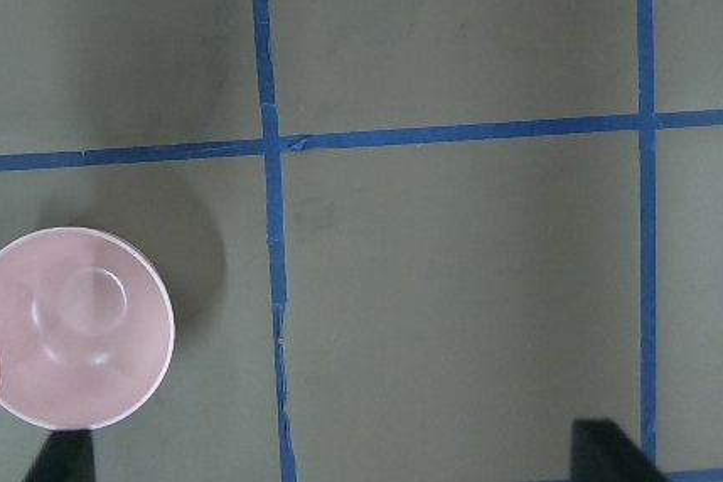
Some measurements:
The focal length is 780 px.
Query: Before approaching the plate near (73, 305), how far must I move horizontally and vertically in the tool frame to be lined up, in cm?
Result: left 14.0, down 7.0
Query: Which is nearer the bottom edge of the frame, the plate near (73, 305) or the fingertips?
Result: the fingertips
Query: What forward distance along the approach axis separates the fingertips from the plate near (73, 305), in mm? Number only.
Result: 332
